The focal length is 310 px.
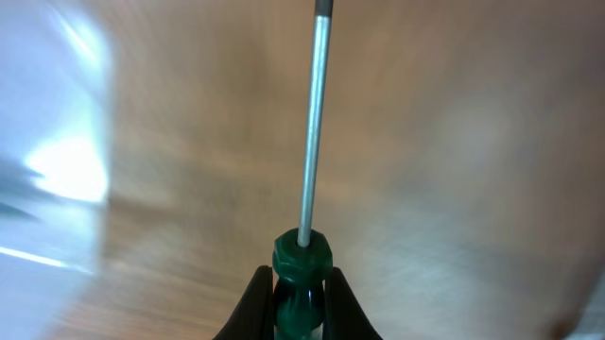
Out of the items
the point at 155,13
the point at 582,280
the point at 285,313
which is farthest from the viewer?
the point at 582,280

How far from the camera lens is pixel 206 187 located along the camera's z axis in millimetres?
179

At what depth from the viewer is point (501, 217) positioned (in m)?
0.18

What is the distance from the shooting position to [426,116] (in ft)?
0.52

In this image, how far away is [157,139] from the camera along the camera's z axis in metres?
0.17

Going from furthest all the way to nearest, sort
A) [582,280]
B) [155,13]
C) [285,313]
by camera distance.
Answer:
[582,280] → [155,13] → [285,313]

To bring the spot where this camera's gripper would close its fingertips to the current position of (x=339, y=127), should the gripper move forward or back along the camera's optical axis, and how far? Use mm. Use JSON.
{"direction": "forward", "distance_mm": 68}

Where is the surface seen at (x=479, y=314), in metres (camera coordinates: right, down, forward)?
(0.123, 0.099, 0.207)

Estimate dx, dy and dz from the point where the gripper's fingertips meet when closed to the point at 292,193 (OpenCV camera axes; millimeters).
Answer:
(-4, -21, 84)

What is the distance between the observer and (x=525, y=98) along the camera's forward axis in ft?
0.51

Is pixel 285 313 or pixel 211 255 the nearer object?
pixel 285 313

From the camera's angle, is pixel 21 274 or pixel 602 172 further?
pixel 21 274

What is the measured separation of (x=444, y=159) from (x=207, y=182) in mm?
134

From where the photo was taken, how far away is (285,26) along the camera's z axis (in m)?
0.15

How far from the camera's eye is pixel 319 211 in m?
0.18

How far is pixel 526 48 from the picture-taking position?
0.477 ft

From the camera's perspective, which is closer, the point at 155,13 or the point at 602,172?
the point at 155,13

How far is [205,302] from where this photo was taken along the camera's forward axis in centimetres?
21.2

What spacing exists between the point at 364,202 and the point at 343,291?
113mm

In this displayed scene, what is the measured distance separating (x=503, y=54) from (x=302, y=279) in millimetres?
146

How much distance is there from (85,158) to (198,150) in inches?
2.63

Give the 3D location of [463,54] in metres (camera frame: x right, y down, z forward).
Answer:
(0.079, -0.056, 0.147)

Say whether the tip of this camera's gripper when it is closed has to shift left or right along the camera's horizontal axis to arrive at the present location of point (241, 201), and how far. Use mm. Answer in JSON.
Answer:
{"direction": "left", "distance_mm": 34}

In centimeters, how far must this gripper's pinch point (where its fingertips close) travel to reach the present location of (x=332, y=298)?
2.9

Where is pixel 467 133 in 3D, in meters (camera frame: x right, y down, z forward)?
(0.089, -0.019, 0.162)

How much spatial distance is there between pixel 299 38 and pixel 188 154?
0.283 ft

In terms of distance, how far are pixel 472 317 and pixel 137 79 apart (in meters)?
0.26
